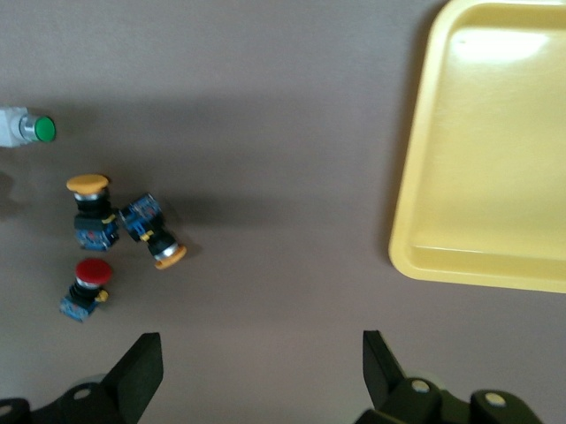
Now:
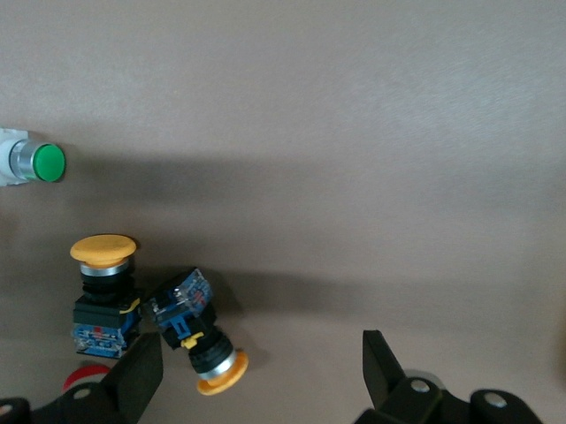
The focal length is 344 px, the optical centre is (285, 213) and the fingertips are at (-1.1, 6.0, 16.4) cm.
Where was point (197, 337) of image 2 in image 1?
[149, 234]
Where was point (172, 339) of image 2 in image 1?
[135, 236]
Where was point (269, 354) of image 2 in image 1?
[201, 247]
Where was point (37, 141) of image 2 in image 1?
[34, 115]
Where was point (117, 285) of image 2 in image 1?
[99, 206]
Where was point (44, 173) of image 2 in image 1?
[42, 136]
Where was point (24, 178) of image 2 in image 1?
[30, 140]
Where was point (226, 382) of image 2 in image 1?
[170, 260]
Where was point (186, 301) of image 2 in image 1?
[140, 213]
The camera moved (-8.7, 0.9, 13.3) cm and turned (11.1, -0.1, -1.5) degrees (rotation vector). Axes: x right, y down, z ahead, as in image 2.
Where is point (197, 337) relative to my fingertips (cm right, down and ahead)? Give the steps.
In image 1: (149, 234)
Lens distortion: small
Without the rotation = (149, 234) rotated by (-11.1, 0.1, 1.5) degrees = (144, 299)
Shift in x = 144 - 197 = -53 px
Pixels from centre = 144 - 285 = -141 px
Depth = (focal length * move right - pixels from centre * move ahead) / shift = (344 * (-8.7) - (-141) * 13.3) / (-53) = (-2992.8 - (-1875.3)) / (-53) = -1117.5 / (-53) = 21.1 cm
Right of the camera = (x - centre x) * depth / focal length = (197 - 285) * 21.1 / 344 = -5.4 cm
Down from the camera = (y - centre y) * depth / focal length = (337 - 213) * 21.1 / 344 = 7.6 cm
From the fingertips = (right, down, depth) - fingertips = (-5.4, 7.6, 21.1) - (-1.1, 6.0, 16.4) = (-4.3, 1.6, 4.7) cm
Is that point where the fingertips would close? no
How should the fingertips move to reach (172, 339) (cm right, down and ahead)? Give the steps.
In image 1: (135, 236)
Lens distortion: small
Without the rotation = (135, 236) rotated by (-11.1, 0.1, 1.5) degrees = (130, 301)
Shift in x = 130 - 172 = -42 px
Pixels from centre = 130 - 285 = -155 px
Depth = (focal length * move right - pixels from centre * move ahead) / shift = (344 * (-8.7) - (-155) * 13.3) / (-42) = (-2992.8 - (-2061.5)) / (-42) = -931.3 / (-42) = 22.2 cm
Right of the camera = (x - centre x) * depth / focal length = (172 - 285) * 22.2 / 344 = -7.3 cm
Down from the camera = (y - centre y) * depth / focal length = (339 - 213) * 22.2 / 344 = 8.1 cm
From the fingertips = (right, down, depth) - fingertips = (-7.3, 8.1, 22.2) - (-1.1, 6.0, 16.4) = (-6.2, 2.1, 5.8) cm
Is that point where the fingertips would close? no
